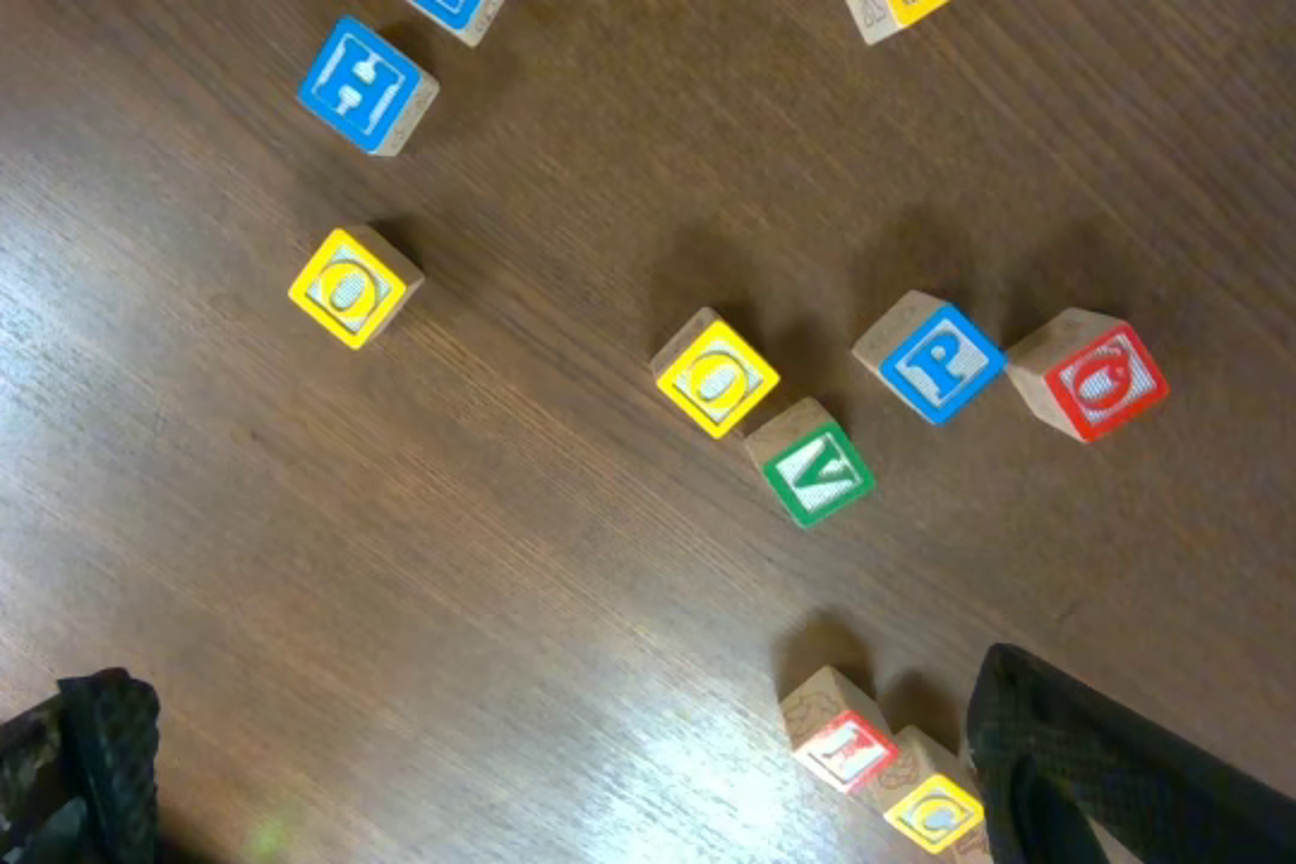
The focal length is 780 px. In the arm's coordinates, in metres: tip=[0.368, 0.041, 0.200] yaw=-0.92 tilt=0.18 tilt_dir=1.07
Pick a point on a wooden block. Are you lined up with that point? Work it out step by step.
Wooden block: at (716, 375)
Going straight down, the gripper lands at: (578, 365)
Gap right in the image ≈ 0.046 m
Gap up in the image ≈ 0.005 m
Image right, in the arm's axes = (cos(yaw), sin(yaw)) = (cos(-0.92), sin(-0.92)) = (0.606, -0.796)
Image up, in the arm's axes = (-sin(yaw), cos(yaw)) = (0.796, 0.606)
Move = gap right × image right + gap up × image up = 0.046 × (0.606, -0.796) + 0.005 × (0.796, 0.606) = (0.032, -0.034) m
Goal = tip + move = (0.368, 0.041) + (0.032, -0.034) = (0.400, 0.007) m
Distance to move = √(0.032² + (-0.034)²) = 0.047 m
Lined up (within 0.02 m)? 0.047 ≥ 0.02, so no
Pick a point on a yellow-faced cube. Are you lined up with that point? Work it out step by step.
Yellow-faced cube: at (358, 279)
Going straight down, the gripper lands at: (578, 365)
Gap right in the image ≈ -0.074 m
Gap up in the image ≈ 0.034 m
Image right, in the arm's axes = (cos(yaw), sin(yaw)) = (cos(-0.92), sin(-0.92)) = (0.606, -0.796)
Image up, in the arm's axes = (-sin(yaw), cos(yaw)) = (0.796, 0.606)
Move = gap right × image right + gap up × image up = -0.074 × (0.606, -0.796) + 0.034 × (0.796, 0.606) = (-0.018, 0.080) m
Goal = tip + move = (0.368, 0.041) + (-0.018, 0.080) = (0.350, 0.121) m
Distance to move = √((-0.018)² + 0.080²) = 0.082 m
Lined up (within 0.02 m)? 0.082 ≥ 0.02, so no
